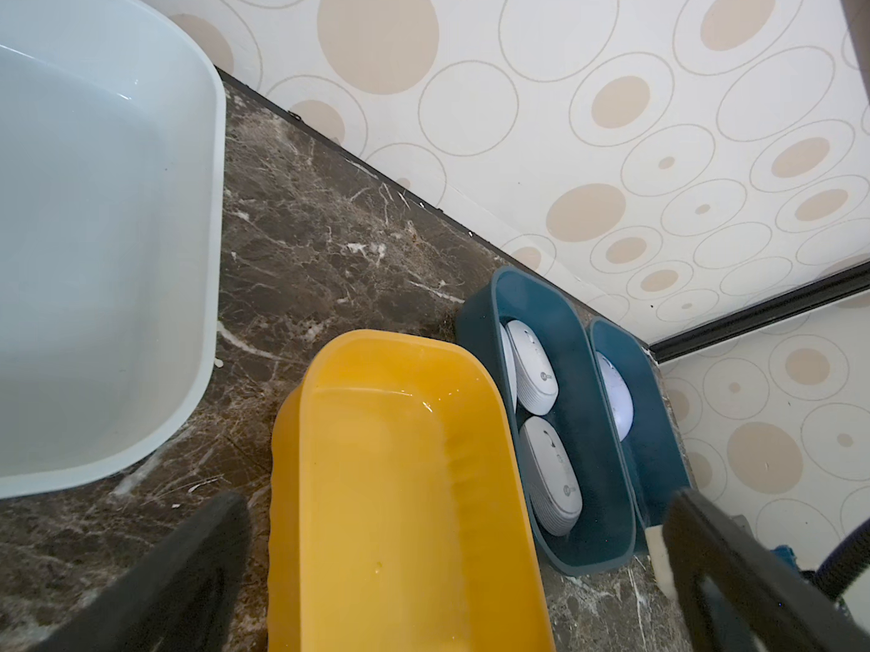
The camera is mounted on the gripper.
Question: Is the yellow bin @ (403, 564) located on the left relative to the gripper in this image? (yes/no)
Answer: Yes

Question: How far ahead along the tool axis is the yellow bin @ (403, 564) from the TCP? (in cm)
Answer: 10.5

